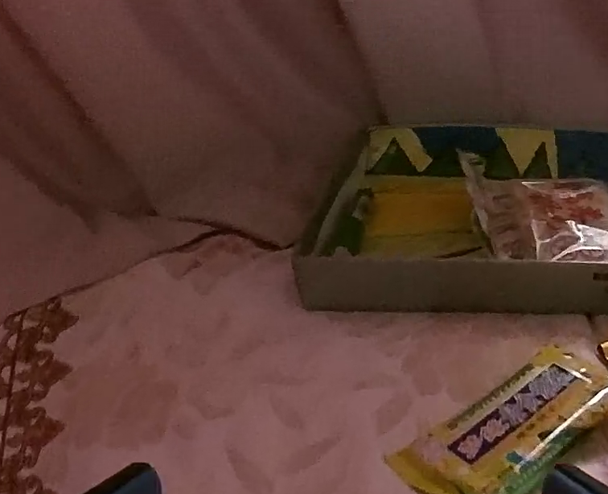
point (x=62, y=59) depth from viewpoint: 408 mm
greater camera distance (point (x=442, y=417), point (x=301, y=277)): point (x=301, y=277)
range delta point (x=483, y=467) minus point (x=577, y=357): -41 mm
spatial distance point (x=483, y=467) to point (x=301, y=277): 167 mm
